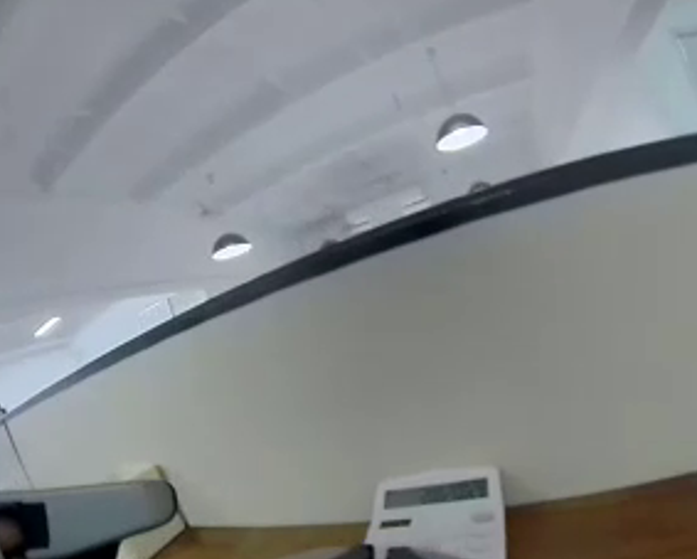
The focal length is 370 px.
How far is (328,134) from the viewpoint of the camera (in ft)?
14.785

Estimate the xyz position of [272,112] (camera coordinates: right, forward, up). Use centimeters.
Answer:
(-82.7, 401.0, 181.9)

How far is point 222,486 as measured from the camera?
40.8cm

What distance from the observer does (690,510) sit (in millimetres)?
173

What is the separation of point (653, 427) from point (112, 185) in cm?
517.9

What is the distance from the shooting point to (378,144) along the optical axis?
4749mm

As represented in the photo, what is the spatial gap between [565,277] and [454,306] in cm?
9.0

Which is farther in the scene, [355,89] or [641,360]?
[355,89]

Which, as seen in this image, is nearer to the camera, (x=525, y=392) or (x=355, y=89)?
(x=525, y=392)

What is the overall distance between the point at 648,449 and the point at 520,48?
4.475 meters

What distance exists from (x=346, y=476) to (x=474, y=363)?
0.578 feet

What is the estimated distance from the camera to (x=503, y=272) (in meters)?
0.277

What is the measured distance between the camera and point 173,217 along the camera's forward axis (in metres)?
5.028

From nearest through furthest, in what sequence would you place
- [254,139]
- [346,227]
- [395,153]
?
[254,139] < [395,153] < [346,227]

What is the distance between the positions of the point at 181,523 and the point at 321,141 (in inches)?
182.08

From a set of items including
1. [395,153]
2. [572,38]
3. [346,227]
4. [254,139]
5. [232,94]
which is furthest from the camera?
[346,227]

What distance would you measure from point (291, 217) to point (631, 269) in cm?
560.9

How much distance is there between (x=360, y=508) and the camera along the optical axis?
33.3cm

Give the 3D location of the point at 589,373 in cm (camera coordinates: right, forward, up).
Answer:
(18.9, 24.9, -6.7)

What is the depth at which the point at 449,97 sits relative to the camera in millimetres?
4226

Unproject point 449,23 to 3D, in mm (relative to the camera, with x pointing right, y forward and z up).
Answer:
(903, 3332, 2520)

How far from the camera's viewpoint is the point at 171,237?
4959 millimetres
